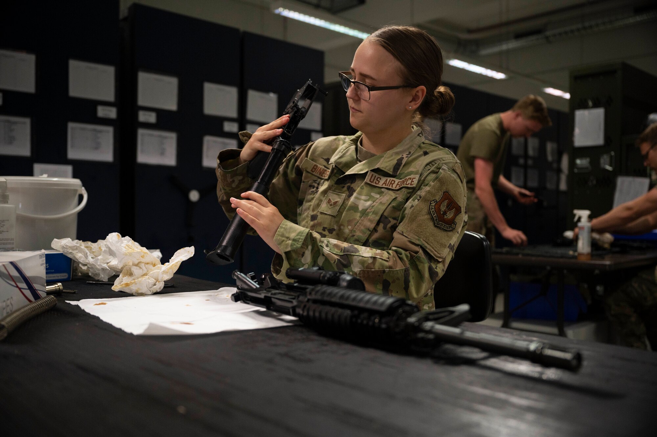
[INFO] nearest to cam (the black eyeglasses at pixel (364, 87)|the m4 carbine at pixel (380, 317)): The m4 carbine.
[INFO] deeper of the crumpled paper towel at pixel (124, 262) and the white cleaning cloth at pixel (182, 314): The crumpled paper towel.
